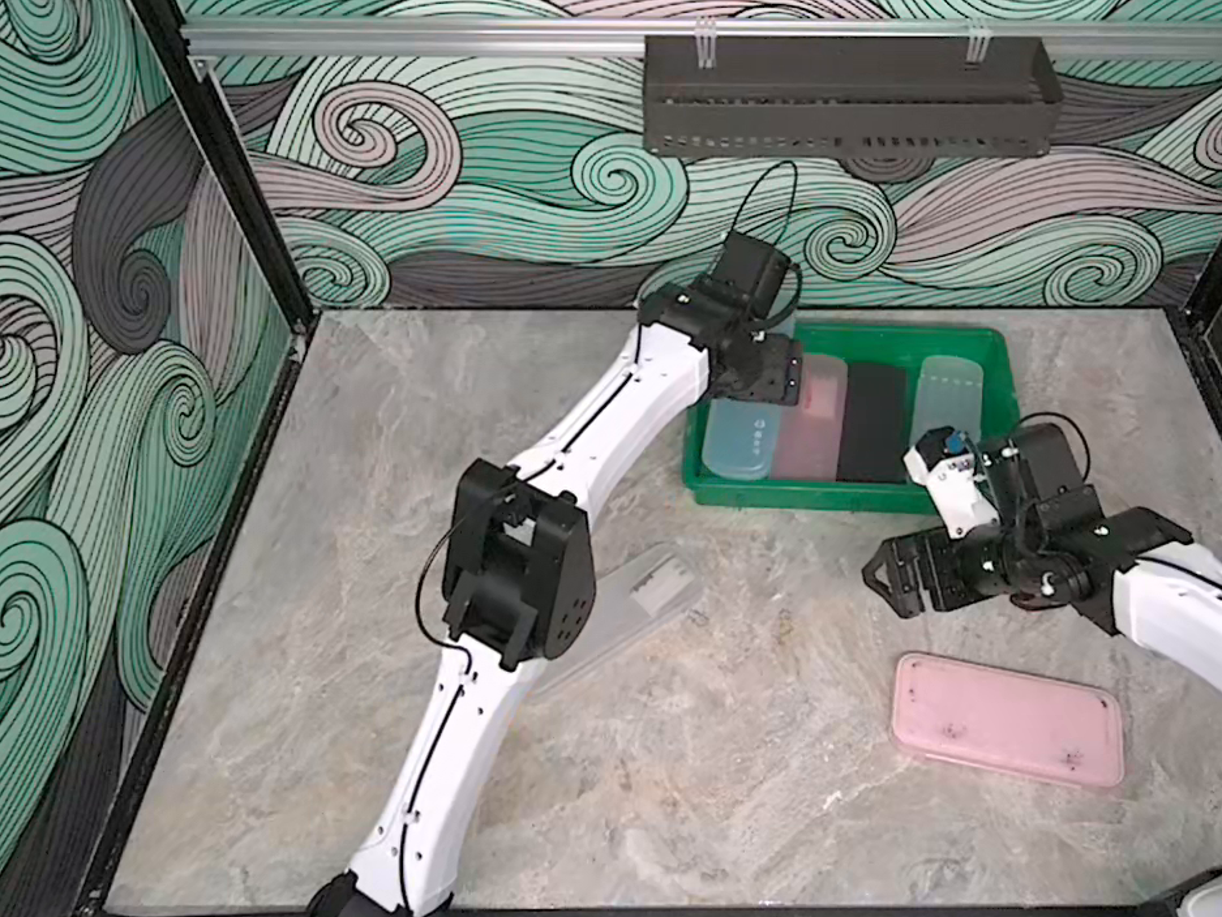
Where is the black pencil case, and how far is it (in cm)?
(873, 420), 110.6 cm
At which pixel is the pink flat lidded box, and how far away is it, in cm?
(1062, 731), 85.5 cm
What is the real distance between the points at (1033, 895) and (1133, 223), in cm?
78.4
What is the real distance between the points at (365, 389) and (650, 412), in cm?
59.9
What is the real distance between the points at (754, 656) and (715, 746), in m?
0.097
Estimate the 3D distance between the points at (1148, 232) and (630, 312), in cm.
66.6
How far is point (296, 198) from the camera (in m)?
1.144
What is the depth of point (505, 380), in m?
1.177
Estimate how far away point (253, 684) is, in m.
0.917
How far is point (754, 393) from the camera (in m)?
0.921
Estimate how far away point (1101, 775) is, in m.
0.833
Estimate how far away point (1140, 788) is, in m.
0.851
